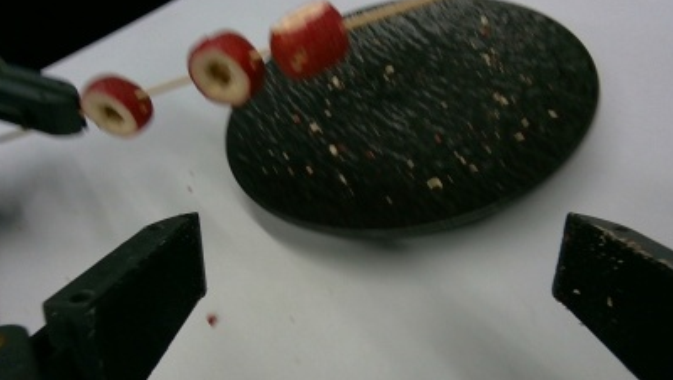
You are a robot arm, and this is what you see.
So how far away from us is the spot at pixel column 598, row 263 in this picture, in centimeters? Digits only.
7
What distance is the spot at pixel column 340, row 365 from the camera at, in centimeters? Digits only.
15
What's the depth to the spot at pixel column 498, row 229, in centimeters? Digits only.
17
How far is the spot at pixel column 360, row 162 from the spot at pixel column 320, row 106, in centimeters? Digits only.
6
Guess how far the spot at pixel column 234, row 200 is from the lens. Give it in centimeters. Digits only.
22
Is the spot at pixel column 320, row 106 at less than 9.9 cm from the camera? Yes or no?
No
